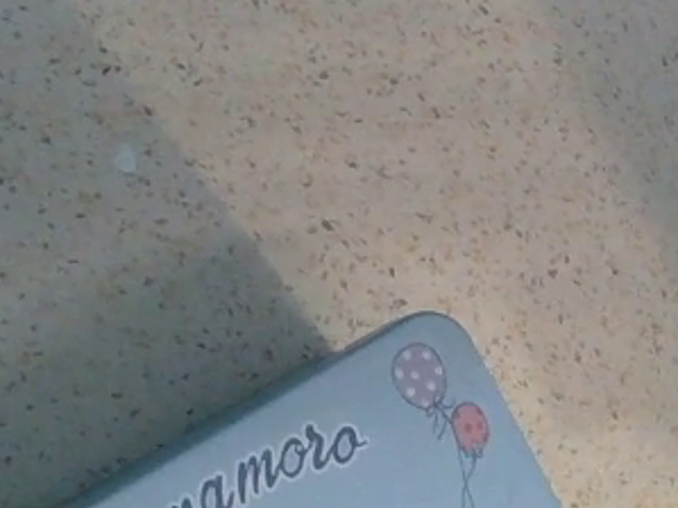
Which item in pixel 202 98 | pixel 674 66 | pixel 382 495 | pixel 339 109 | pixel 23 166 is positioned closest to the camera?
pixel 382 495

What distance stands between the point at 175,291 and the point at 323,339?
53mm

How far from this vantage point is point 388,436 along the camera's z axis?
223mm

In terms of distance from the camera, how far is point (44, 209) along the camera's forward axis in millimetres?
277

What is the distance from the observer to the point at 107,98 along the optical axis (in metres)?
0.29

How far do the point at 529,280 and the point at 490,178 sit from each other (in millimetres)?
43

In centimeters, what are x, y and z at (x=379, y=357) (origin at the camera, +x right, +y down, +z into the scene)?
(1.1, 2.6, 22.7)

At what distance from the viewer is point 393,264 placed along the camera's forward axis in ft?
1.06

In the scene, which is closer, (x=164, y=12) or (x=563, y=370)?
(x=164, y=12)

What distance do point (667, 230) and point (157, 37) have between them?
22.8 centimetres

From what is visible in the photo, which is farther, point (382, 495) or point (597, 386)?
point (597, 386)

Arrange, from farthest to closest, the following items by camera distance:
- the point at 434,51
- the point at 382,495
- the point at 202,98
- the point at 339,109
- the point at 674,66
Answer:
the point at 674,66, the point at 434,51, the point at 339,109, the point at 202,98, the point at 382,495

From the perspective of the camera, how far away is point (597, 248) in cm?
36.3

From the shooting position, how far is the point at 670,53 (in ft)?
1.34

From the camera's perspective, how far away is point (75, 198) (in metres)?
0.28

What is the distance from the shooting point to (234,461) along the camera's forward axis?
20.6 centimetres

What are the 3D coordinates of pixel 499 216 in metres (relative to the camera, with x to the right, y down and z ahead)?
(0.063, -0.015, 0.347)

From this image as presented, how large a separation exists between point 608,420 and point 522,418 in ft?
0.13

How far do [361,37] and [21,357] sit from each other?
172 millimetres

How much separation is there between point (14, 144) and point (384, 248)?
13.1 centimetres

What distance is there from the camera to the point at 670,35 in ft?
1.35

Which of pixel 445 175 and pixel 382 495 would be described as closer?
pixel 382 495

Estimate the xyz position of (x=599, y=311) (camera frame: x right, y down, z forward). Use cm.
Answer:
(10.5, 2.3, 35.6)
